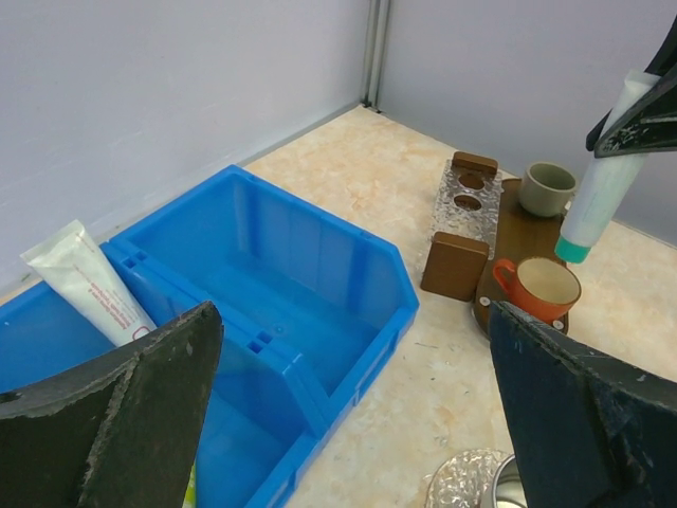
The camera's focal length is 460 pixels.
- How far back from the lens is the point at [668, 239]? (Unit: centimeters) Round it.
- 69 centimeters
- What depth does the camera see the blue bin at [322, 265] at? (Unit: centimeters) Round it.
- 48 centimeters
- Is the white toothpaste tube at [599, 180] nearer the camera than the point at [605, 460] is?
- nope
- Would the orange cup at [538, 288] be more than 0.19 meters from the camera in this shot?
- yep
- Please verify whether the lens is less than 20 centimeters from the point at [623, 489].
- yep
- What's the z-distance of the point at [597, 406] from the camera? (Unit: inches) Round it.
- 3 inches
